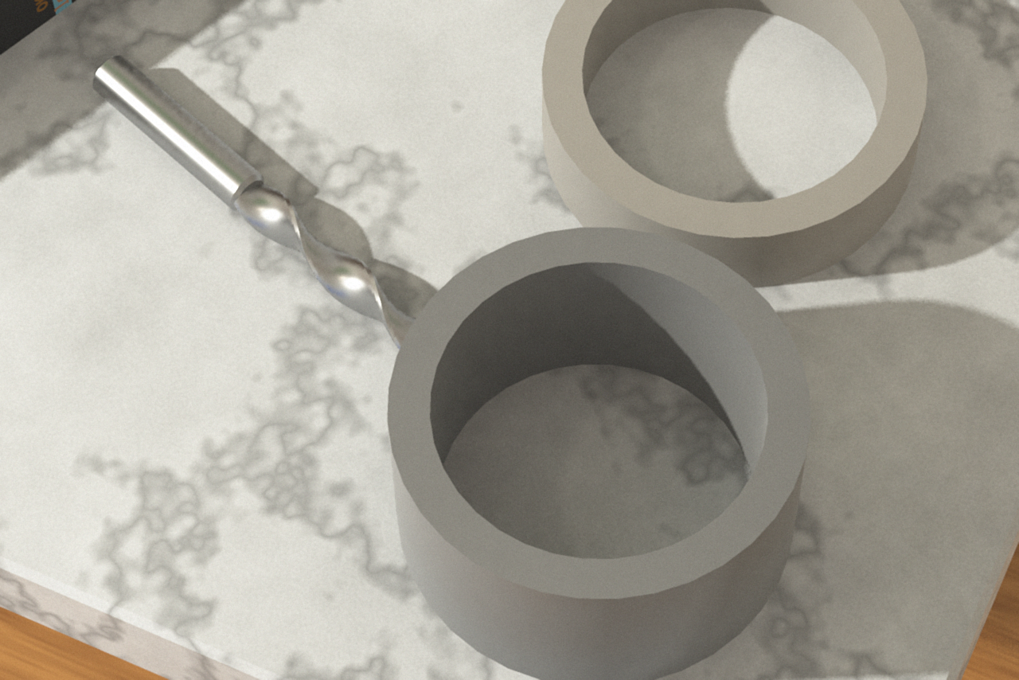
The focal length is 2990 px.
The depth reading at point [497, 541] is 655 millimeters.
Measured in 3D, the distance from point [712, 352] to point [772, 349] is 28 millimeters.
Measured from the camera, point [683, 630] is 671 millimeters away.
